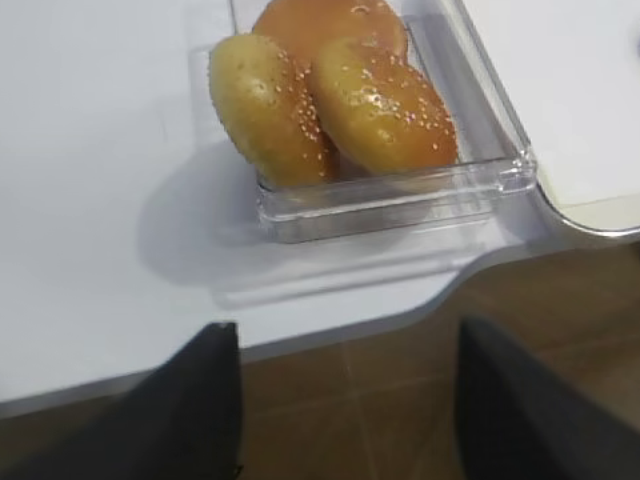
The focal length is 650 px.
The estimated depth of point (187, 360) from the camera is 101 mm.
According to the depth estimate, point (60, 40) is 447 mm from the camera.
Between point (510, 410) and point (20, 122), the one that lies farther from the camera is point (20, 122).
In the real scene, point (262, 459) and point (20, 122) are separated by 763 mm, point to point.
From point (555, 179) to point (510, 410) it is 299 mm.
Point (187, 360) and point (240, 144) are 203 mm apart.
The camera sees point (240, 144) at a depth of 294 mm.
